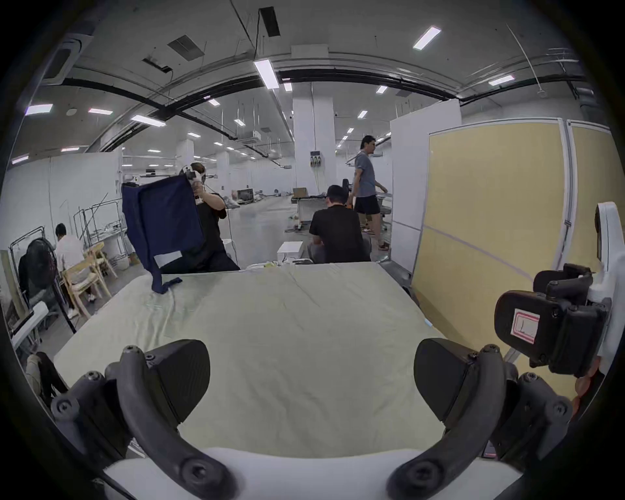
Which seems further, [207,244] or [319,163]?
[319,163]

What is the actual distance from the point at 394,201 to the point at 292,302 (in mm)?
1758

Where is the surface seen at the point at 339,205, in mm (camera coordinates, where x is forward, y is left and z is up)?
(1605, -236, 404)

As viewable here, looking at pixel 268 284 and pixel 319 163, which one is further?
pixel 319 163

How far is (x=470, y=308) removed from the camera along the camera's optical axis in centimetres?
74.0

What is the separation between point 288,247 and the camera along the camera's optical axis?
8.833ft

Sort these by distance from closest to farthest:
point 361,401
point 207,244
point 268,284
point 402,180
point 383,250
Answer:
point 361,401 → point 268,284 → point 207,244 → point 402,180 → point 383,250

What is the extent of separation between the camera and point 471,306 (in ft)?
2.396

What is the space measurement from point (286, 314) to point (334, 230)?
3.103ft

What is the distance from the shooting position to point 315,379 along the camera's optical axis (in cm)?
47.4

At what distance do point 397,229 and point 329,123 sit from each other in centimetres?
344.9

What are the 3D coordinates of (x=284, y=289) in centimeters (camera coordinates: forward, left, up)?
(97.8, 15.7, -21.0)

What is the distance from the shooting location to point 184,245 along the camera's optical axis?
0.891 meters

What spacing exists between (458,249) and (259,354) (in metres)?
1.139

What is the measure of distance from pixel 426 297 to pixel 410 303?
0.498 meters

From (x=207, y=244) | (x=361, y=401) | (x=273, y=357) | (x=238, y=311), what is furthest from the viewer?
(x=207, y=244)

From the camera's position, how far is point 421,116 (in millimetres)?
1248

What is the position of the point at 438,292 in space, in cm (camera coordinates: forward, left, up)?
(101.8, -83.4, -28.1)

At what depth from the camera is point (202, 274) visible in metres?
1.176

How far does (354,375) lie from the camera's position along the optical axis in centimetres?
47.3

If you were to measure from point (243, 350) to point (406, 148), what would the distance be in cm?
215.3

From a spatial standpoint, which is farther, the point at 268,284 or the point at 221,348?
the point at 268,284

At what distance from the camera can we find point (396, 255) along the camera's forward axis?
82.82 inches
